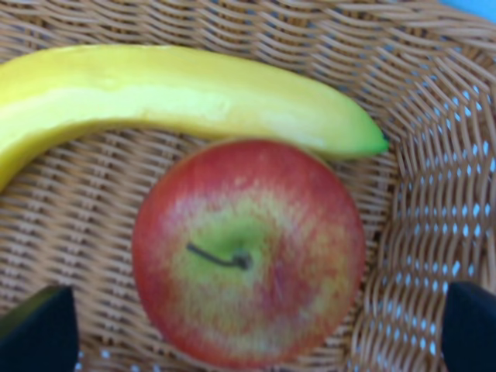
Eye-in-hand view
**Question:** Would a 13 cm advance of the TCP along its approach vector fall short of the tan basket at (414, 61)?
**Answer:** No.

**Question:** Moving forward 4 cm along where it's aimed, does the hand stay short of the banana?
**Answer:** Yes.

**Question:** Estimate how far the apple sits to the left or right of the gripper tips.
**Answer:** Left: 0.2 cm.

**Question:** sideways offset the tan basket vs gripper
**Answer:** Right: 6.4 cm.

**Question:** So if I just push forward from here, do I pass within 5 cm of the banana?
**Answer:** No.

